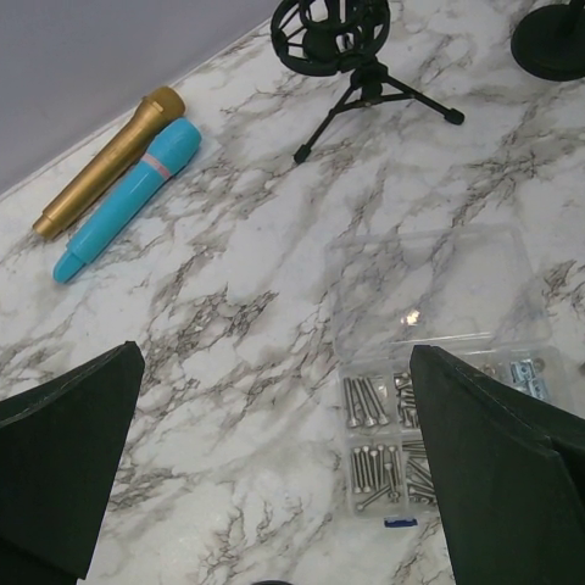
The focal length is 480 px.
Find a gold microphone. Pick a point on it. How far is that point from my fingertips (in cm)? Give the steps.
Where the fingertips would meet: pixel (278, 358), depth ≈ 14.9 cm
Gold microphone: pixel (162, 106), depth ≈ 56.3 cm
Forward = object depth − fingertip depth = 56.3 − 14.9 = 41.4 cm
Right of the fingertips ≈ -15.6 cm
Down from the fingertips ≈ -24.6 cm
Distance = √(forward² + right² + down²) = √(41.4² + (-15.6)² + (-24.6)²) = 50.6 cm
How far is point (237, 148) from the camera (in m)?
0.584
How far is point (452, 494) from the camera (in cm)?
11.3
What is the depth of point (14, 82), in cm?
51.7
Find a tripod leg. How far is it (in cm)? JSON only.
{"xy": [455, 116], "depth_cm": 55.0}
